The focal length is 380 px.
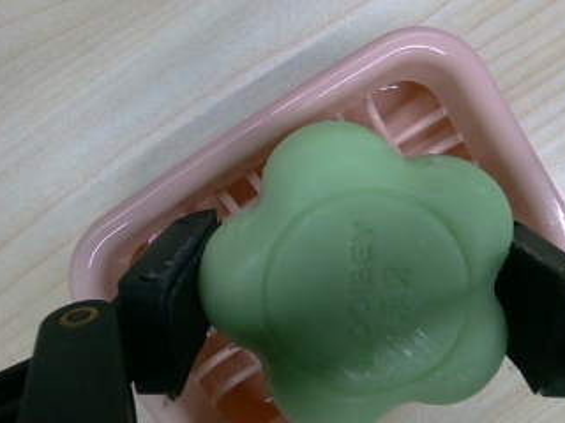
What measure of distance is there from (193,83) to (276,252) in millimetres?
78

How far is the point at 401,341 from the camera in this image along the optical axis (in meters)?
0.071

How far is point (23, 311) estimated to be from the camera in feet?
0.446

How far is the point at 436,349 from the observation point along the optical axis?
7.2 centimetres

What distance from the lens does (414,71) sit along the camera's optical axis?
98 millimetres

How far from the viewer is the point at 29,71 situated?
0.416ft

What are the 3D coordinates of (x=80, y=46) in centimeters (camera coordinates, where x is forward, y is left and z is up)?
(12.5, 6.4, 5.2)

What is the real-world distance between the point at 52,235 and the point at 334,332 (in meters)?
0.107

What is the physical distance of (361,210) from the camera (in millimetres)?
68

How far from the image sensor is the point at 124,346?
2.52 inches

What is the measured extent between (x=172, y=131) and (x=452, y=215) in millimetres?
93

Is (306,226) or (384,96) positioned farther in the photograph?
(384,96)

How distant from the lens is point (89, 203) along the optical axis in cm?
13.1

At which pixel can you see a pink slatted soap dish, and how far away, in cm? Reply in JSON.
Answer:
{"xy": [454, 73], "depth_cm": 9.3}

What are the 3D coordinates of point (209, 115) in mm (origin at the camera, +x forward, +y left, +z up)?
(126, 23, 31)

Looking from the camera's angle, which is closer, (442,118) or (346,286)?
(346,286)

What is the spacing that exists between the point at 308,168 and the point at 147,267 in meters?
0.035

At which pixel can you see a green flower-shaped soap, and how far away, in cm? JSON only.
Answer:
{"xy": [359, 284], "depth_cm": 7.0}
